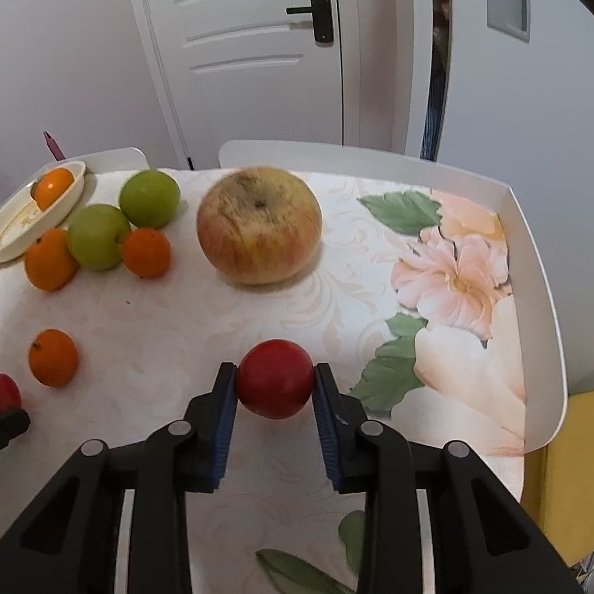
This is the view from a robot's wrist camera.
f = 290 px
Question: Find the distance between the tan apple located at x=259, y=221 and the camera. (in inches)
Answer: 5.5 in

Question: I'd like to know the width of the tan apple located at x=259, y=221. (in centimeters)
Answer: 6.6 cm

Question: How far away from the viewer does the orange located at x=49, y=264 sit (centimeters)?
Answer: 18.5 cm

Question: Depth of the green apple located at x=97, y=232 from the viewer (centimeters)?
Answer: 18.2 cm

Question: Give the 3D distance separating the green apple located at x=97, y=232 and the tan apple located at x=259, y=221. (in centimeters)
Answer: 12.9 cm

